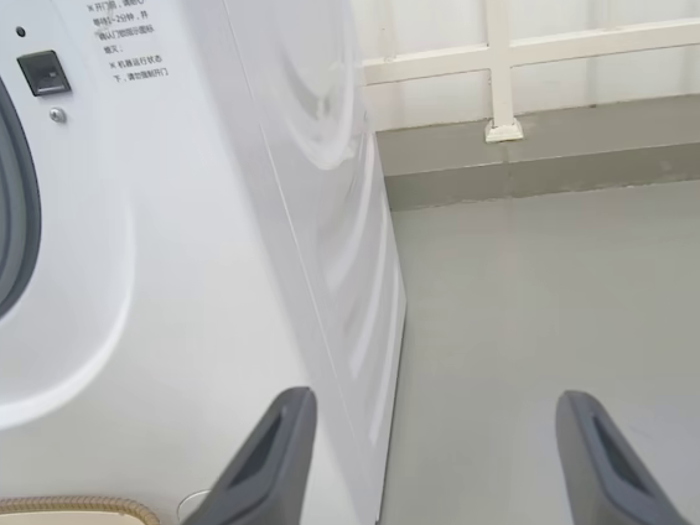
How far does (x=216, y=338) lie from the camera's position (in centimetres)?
40.7

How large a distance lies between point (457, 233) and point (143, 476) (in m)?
0.68

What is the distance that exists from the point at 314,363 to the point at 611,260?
603 mm

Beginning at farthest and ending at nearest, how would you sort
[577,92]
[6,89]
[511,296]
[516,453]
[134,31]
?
[577,92]
[511,296]
[516,453]
[6,89]
[134,31]

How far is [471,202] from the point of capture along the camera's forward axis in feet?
3.66

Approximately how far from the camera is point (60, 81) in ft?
1.14

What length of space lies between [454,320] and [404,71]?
0.50 metres

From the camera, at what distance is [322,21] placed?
0.52 metres

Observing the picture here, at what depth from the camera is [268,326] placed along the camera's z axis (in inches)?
15.60

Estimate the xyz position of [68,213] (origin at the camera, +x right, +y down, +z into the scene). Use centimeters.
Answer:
(-16.9, -2.9, 39.3)

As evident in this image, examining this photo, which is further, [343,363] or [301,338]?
[343,363]

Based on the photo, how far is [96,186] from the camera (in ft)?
1.24

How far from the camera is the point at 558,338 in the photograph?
0.75 m

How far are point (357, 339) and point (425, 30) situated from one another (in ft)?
2.44

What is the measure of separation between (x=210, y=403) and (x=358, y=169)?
11.11 inches

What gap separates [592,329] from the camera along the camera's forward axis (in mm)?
750

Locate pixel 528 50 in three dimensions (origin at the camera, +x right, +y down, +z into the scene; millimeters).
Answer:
(307, -364, 1056)

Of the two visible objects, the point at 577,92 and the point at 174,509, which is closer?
the point at 174,509

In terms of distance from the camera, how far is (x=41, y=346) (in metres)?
0.46

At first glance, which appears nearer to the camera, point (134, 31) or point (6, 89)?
point (134, 31)

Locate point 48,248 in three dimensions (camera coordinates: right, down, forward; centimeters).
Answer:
(-19.0, -0.8, 41.1)

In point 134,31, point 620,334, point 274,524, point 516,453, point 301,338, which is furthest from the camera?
point 620,334

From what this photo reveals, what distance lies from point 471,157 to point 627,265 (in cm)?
36.0
